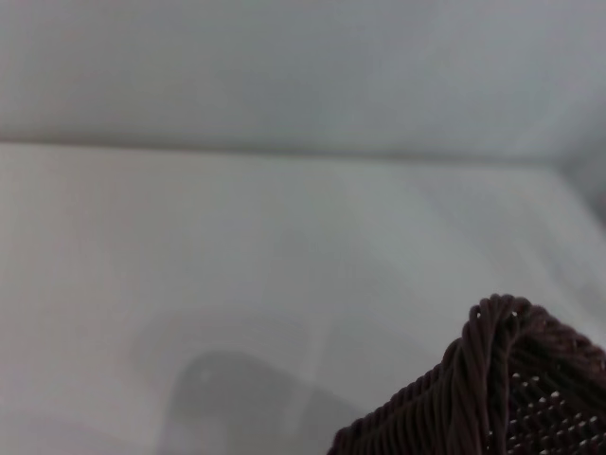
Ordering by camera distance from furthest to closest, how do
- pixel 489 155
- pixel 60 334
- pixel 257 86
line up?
pixel 489 155, pixel 257 86, pixel 60 334

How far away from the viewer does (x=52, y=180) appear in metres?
0.349

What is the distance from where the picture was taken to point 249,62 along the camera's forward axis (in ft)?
1.179

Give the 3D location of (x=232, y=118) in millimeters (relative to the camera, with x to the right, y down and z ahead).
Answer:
(-45, -78, 408)

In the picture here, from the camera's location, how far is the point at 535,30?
44.8 centimetres

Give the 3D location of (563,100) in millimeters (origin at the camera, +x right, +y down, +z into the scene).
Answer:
(263, -128, 574)

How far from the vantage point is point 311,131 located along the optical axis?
456 millimetres

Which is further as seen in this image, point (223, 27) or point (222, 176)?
point (222, 176)

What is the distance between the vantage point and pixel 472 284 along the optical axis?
17.70 inches

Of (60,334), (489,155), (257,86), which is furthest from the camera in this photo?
(489,155)

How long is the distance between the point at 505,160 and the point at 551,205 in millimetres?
68

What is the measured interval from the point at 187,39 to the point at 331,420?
0.751ft

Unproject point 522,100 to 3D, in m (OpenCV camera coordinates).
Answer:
(0.211, -0.121, 0.544)

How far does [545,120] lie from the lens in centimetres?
60.2

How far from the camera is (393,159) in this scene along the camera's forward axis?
531mm

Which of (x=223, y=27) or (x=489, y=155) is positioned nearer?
(x=223, y=27)

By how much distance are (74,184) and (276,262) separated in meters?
0.135

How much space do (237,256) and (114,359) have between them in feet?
0.355

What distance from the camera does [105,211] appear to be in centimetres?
35.7

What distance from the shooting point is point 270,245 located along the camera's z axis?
0.396 metres

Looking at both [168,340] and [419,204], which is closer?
[168,340]

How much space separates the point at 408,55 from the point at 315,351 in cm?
21.9

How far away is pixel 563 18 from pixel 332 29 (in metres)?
0.204
